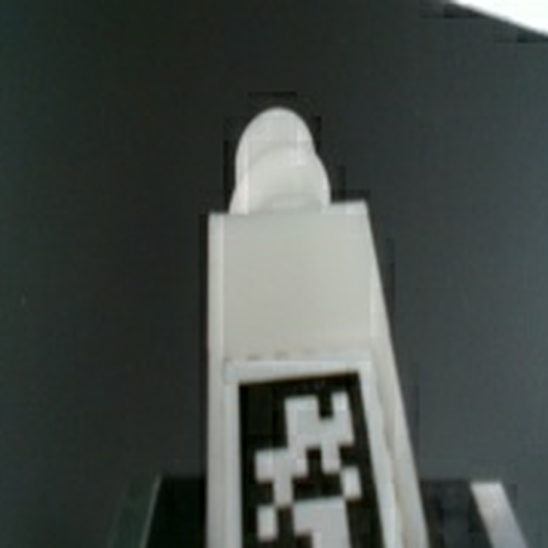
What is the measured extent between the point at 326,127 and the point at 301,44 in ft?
0.07

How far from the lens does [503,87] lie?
18.5 centimetres

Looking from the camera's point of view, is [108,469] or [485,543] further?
[108,469]

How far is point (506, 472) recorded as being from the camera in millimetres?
177

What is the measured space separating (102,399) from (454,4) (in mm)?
157

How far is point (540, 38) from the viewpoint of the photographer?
0.19 meters

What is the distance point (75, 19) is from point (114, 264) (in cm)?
5.6

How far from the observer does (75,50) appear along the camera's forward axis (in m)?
0.18

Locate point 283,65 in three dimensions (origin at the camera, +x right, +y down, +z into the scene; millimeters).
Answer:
(4, -45, 185)

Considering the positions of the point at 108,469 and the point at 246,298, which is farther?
the point at 108,469

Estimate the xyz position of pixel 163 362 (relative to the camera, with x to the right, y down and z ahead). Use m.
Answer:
(-0.041, 0.018, 0.178)

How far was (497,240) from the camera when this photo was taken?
181mm

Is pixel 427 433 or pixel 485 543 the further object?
pixel 427 433

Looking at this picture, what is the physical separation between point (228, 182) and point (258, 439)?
0.379ft

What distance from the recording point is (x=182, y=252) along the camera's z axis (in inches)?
7.12

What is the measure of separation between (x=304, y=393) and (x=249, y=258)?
0.058 ft

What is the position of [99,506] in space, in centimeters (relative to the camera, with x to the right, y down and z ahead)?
(-6.3, 4.7, 17.5)

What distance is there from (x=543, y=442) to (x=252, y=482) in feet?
0.49

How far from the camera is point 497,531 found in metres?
0.07

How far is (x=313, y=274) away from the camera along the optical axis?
0.08m

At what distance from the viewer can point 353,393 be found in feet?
0.25
